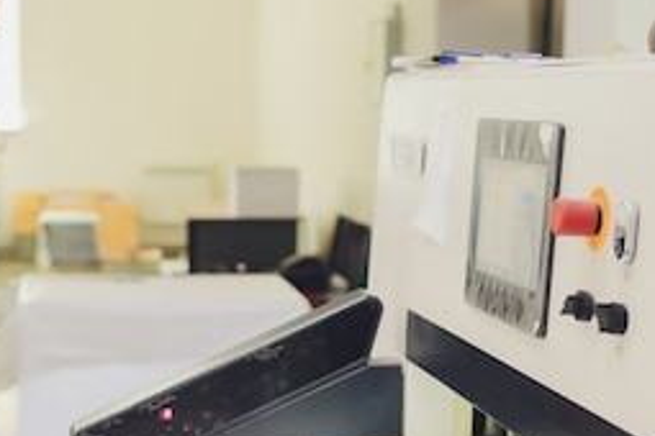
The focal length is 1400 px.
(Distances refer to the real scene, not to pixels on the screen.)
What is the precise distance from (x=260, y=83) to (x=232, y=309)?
751 centimetres

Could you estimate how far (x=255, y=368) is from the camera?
160cm

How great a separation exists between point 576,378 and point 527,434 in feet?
0.47

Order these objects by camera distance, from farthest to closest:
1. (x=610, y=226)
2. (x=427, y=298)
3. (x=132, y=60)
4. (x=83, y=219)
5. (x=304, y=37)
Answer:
(x=132, y=60), (x=304, y=37), (x=83, y=219), (x=427, y=298), (x=610, y=226)

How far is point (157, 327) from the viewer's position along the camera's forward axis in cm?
308

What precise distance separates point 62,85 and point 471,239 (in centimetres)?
920

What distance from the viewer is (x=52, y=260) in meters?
7.03

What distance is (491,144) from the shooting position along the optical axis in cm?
146

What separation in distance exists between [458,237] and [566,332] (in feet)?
1.14

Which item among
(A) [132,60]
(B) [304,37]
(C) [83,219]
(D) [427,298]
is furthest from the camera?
(A) [132,60]

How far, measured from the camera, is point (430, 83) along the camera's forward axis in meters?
1.73

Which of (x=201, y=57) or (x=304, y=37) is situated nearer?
(x=304, y=37)

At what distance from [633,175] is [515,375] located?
315 mm

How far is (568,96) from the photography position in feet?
4.14

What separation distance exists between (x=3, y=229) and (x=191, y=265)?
4.64 m

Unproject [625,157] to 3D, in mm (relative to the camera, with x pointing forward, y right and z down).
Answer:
(1128, 237, -48)

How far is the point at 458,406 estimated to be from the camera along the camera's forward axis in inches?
65.5

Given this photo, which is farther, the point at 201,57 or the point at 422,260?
the point at 201,57

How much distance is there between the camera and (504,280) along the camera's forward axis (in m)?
1.39

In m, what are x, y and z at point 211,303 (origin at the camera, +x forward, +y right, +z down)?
(3.16, -0.26, 0.19)

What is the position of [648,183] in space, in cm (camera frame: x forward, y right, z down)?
(109, 25, -3)

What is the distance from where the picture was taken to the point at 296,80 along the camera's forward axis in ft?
30.0
